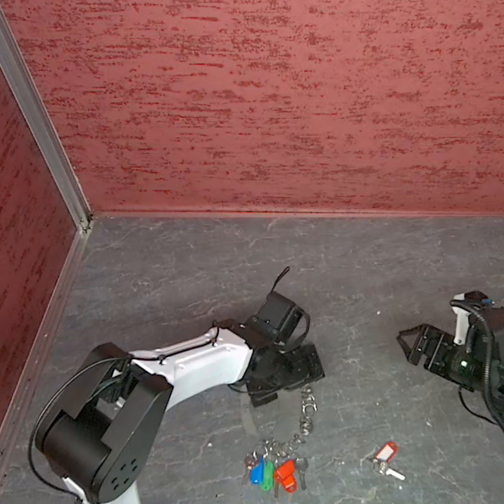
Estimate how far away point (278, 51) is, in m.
0.944
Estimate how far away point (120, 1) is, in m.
0.881
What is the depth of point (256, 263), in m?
1.152
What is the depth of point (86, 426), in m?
0.490
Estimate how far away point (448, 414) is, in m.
0.925
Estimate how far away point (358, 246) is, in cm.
118.4
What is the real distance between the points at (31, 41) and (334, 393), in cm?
86.0
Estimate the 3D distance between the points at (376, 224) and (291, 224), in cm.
20.8
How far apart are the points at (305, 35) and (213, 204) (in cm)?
48.3
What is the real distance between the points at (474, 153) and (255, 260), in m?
0.543
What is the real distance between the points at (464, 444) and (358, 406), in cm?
19.3
